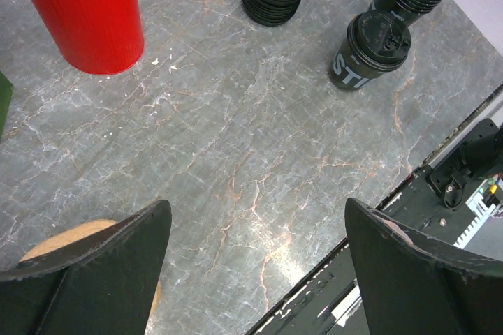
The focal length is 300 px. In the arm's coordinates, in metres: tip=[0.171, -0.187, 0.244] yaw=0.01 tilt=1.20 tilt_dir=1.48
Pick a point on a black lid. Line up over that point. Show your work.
Black lid: at (382, 34)
Spot straight below the gripper: (211, 240)
Error right in the image: about 0.204 m
Error up in the image: about 0.259 m
Image right, in the arm's axes = (cos(yaw), sin(yaw)) = (cos(0.01), sin(0.01)) = (1.000, 0.010)
Image up, in the arm's axes = (-sin(yaw), cos(yaw)) = (-0.010, 1.000)
Move = error right * image right + error up * image up = 0.204 * (1.000, 0.010) + 0.259 * (-0.010, 1.000) = (0.201, 0.261) m
New position = tip + move = (0.171, -0.187) + (0.201, 0.261) = (0.372, 0.074) m
Distance to move = sqrt(0.201^2 + 0.261^2) = 0.329 m
Already lined up (within 0.02 m)? 0.329 >= 0.02, so no
